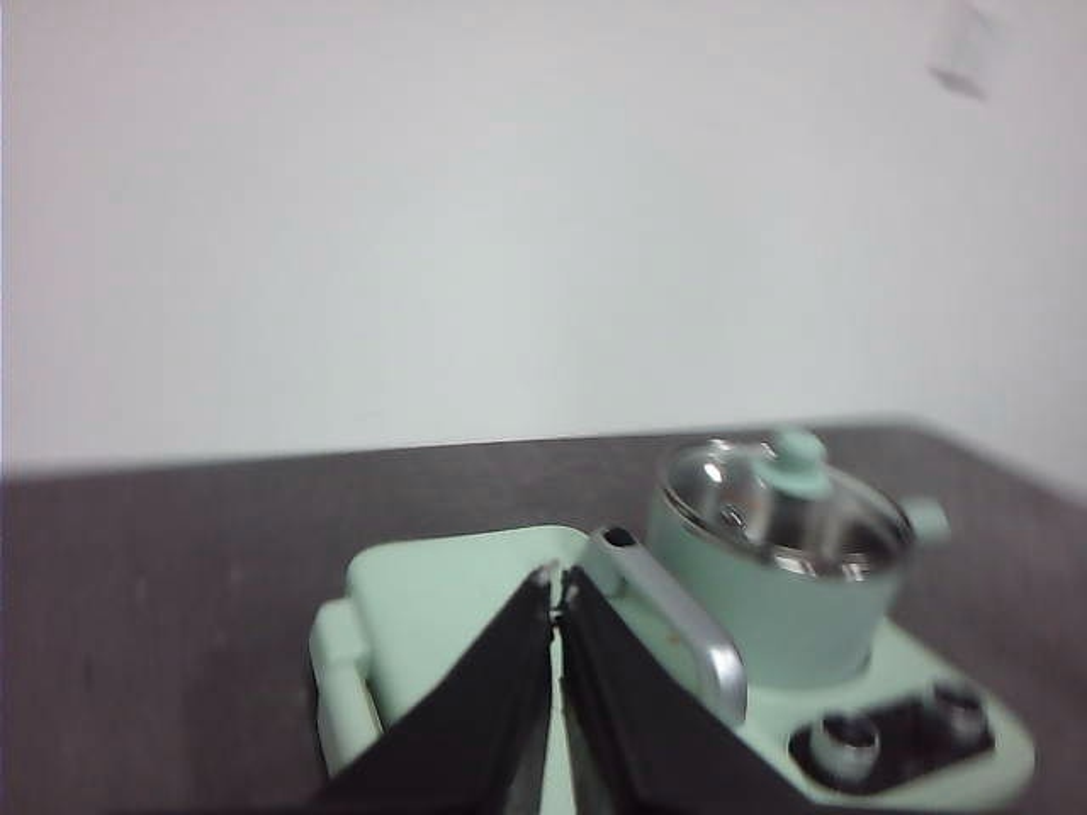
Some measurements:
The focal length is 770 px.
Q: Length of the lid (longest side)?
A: 15.4 centimetres
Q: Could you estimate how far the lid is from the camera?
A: 47.6 centimetres
